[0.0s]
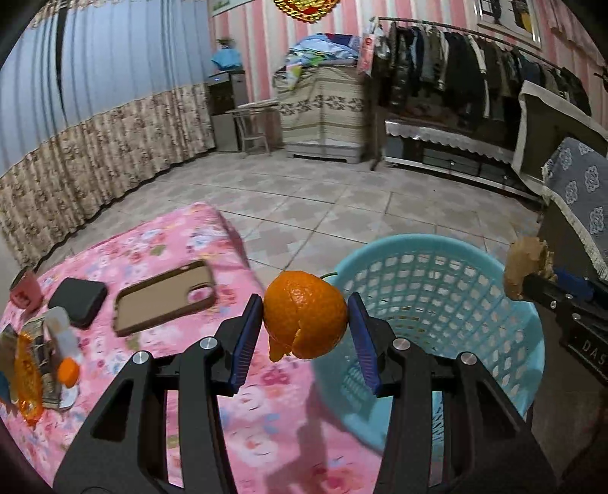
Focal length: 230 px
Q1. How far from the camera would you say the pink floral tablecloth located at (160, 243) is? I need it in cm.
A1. 32.9 centimeters

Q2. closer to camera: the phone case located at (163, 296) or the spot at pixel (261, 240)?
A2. The phone case located at (163, 296)

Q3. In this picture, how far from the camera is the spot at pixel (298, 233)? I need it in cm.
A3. 115.1 centimeters

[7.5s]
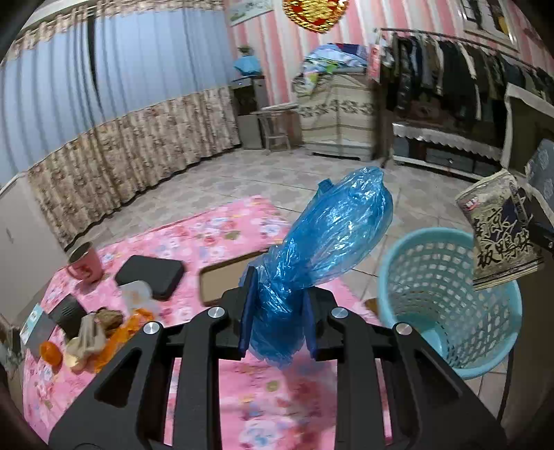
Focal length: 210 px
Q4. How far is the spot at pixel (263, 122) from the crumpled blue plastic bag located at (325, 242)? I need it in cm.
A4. 271.8 centimeters

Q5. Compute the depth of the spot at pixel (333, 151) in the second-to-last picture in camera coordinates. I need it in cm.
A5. 192.2 centimeters

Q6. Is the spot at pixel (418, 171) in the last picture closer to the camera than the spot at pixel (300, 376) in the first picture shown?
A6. No

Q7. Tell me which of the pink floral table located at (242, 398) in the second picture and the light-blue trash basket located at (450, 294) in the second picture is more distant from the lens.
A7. The light-blue trash basket

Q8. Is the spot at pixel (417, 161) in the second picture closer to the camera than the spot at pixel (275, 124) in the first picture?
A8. Yes

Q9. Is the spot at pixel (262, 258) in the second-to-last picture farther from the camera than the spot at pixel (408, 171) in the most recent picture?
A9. No

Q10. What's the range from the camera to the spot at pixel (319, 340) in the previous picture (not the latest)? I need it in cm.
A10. 10.2 centimeters

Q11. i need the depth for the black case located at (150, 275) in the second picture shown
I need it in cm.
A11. 31.5 centimeters

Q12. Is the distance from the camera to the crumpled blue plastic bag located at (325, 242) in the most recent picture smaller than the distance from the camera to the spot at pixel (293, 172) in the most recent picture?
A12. Yes

